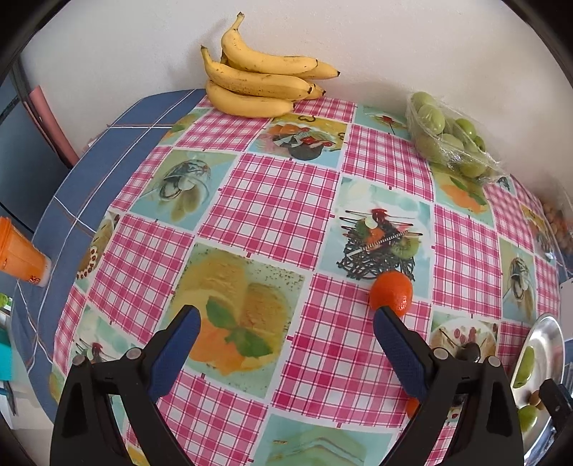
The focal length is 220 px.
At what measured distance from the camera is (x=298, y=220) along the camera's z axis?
0.724ft

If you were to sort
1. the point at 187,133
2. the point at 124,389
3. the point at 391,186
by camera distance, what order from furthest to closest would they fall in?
1. the point at 187,133
2. the point at 391,186
3. the point at 124,389

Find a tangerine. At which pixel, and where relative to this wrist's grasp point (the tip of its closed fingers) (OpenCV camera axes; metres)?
(391, 291), offset (0.081, 0.000, 0.022)

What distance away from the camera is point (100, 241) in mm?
220

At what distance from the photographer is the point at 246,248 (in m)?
0.21

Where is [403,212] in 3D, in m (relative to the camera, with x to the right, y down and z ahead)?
(0.133, -0.038, 0.221)

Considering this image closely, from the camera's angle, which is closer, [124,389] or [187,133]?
[124,389]

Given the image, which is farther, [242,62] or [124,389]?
[242,62]

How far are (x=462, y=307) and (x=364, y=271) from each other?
12.5 cm

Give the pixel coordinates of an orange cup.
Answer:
(20, 256)

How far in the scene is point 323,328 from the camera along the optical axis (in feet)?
0.58

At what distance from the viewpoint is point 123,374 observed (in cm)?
5.2

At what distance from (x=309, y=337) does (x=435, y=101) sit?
0.37 metres

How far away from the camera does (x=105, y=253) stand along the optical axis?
0.21 m

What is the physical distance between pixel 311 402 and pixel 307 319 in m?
0.07

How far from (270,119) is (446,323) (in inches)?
14.20

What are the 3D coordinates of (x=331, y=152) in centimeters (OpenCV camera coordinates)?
(5.9, -12.0, 26.1)

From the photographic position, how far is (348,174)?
245 mm

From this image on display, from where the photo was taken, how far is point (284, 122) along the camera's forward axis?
0.30 metres
